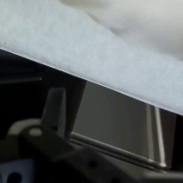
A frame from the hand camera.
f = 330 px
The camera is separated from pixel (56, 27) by 13 inches.
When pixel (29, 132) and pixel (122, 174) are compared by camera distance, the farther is pixel (29, 132).
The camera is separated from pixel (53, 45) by 14 inches.
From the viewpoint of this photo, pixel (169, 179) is 4 inches away.
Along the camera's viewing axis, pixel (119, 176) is 3 inches out.
